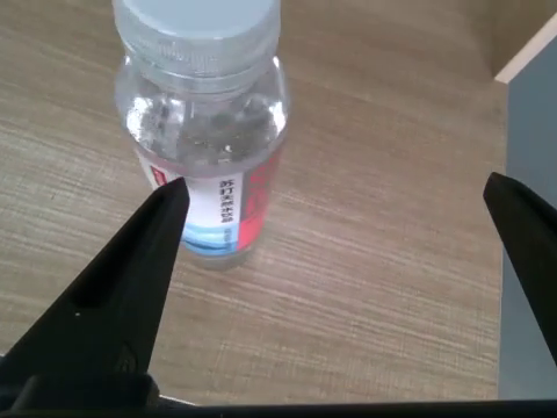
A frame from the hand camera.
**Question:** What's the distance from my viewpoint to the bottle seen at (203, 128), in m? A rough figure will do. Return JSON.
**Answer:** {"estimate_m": 0.11}

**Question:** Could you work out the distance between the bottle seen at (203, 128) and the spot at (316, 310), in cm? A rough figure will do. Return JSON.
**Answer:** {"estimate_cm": 18}

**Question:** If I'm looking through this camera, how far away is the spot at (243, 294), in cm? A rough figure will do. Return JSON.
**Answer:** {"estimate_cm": 25}

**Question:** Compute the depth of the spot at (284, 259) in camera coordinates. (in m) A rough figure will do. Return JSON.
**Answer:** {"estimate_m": 0.26}

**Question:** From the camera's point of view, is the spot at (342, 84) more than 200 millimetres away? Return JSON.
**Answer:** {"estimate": true}

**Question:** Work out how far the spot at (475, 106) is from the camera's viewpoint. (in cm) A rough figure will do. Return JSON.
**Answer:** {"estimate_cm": 33}

